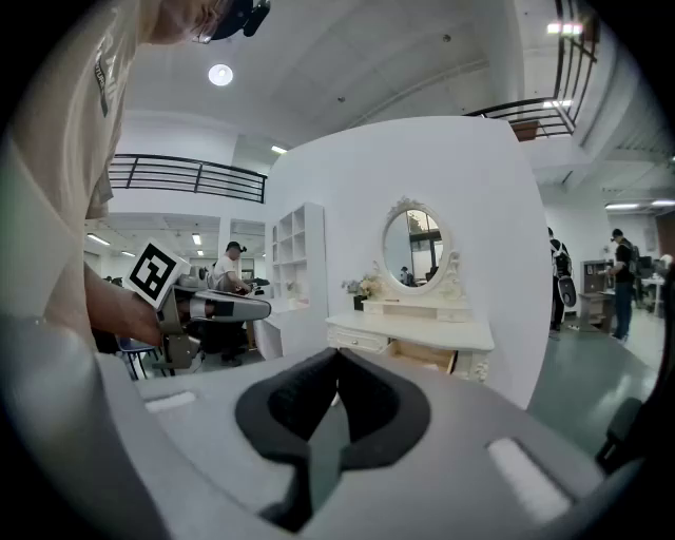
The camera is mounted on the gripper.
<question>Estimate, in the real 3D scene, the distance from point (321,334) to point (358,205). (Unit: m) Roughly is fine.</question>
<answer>1.48 m</answer>
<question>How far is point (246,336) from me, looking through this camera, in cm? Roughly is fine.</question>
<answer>216 cm</answer>
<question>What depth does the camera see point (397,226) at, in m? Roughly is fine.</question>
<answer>1.23 m</answer>
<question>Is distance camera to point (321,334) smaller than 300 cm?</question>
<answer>Yes</answer>
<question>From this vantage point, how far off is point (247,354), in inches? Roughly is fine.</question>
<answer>77 in</answer>
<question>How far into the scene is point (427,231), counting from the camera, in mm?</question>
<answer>1067 mm</answer>
